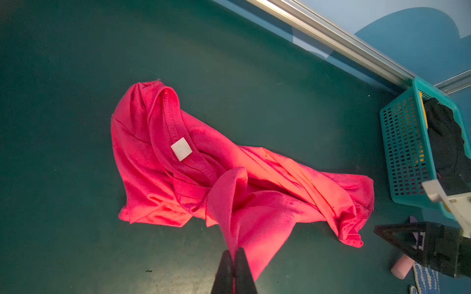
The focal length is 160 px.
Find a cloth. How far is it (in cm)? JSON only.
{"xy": [272, 194], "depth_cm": 29.2}
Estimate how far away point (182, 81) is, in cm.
29.7
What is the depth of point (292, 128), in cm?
37.6
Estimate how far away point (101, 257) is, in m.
0.213
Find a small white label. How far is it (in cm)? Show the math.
Pixel: (180, 147)
Endpoints: (176, 141), (186, 156)
Apparent span = √((186 - 176)² + (156 - 141)²) = 18 px
Actual span ≈ 2.6 cm
Depth = focal length · actual span / apparent span = 160 · 2.6 / 18 = 23.1 cm
